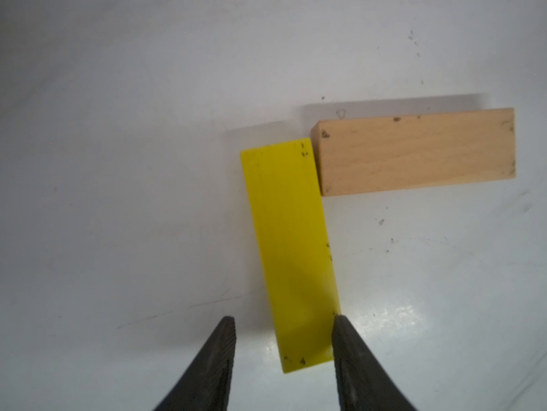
**Question:** Could you estimate how far the beige plank at (416, 151) is from the camera? No need to be exact.
**Answer:** 4 inches.

**Question:** Determine whether the surface at (200, 382) or the surface at (483, 191) is closer to the camera.
**Answer:** The surface at (200, 382).

**Question:** How far is the loose yellow plank at (292, 249) to the surface at (313, 383)? No need to be exact.
**Answer:** 3 inches.

**Question:** distance from the beige plank at (416, 151) to the surface at (305, 88)? No need to be exact.
**Answer:** 2 inches.

**Question:** Estimate how far the surface at (483, 191) lies from the surface at (417, 178) in the physical scene. No need to be exact.
**Answer:** 2 inches.

**Question:** Camera distance of the loose yellow plank at (292, 249)? No need to be exact.
**Answer:** 4 inches.

**Question:** Find the real distance, not the image one, between the surface at (200, 382) and the surface at (154, 86). No need to be exact.
**Answer:** 4 inches.

**Question:** From the viewpoint of this shot, is the surface at (417, 178) under 7 inches away? (Y/N)
**Answer:** Y.

